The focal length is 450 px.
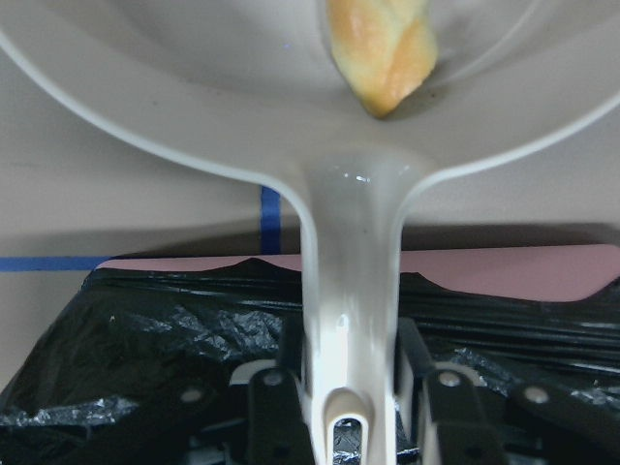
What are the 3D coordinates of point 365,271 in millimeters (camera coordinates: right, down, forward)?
(15, 13, 144)

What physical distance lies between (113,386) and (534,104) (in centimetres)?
17.3

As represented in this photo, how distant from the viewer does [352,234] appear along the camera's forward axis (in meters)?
0.144

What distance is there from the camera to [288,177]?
13.9cm

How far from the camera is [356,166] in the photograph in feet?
0.475

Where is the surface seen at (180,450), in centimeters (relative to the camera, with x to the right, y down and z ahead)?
(-3.0, 4.8, 9.9)

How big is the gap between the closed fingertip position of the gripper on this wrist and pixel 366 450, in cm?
4.0

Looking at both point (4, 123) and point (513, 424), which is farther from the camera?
point (4, 123)

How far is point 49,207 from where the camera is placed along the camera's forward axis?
223mm

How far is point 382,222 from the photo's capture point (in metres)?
0.142

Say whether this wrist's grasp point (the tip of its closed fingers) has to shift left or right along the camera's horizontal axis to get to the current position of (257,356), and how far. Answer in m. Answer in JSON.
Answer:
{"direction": "left", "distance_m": 0.035}

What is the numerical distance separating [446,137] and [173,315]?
0.429ft

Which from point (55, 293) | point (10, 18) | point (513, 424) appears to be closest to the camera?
point (513, 424)

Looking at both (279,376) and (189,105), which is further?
(189,105)

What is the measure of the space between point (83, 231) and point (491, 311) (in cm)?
20.3

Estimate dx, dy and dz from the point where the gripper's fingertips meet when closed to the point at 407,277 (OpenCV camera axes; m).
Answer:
(0.033, -0.015, 0.067)

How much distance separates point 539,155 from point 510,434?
0.599ft

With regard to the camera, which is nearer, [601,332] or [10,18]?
[10,18]

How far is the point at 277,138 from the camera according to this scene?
158 millimetres

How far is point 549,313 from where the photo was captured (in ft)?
0.662

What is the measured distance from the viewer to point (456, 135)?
0.148 meters

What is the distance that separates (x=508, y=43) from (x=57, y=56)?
0.502ft

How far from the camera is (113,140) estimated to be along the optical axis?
0.680 feet

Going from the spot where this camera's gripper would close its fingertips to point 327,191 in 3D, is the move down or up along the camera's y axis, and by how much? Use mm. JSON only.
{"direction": "up", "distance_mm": 51}

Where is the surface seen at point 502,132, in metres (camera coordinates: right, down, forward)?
(0.057, -0.031, 0.140)

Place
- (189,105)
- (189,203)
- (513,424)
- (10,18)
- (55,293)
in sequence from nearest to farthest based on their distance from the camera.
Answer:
(513,424) → (10,18) → (189,105) → (189,203) → (55,293)

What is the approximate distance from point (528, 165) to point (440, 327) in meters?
0.101
